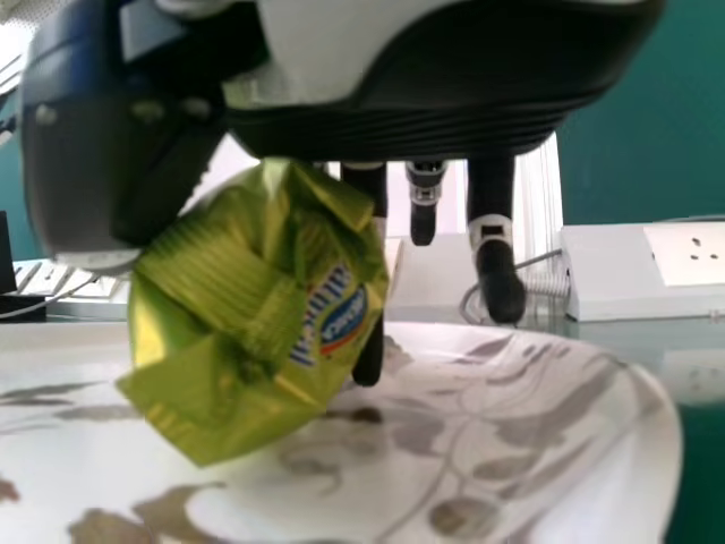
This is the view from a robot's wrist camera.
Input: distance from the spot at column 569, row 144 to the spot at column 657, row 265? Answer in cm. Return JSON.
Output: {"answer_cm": 19.2}
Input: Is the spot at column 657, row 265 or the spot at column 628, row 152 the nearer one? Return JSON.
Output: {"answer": "spot at column 657, row 265"}
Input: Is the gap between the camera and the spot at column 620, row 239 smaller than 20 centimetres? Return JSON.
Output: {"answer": false}
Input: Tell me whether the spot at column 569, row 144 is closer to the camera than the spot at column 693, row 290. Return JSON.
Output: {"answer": false}
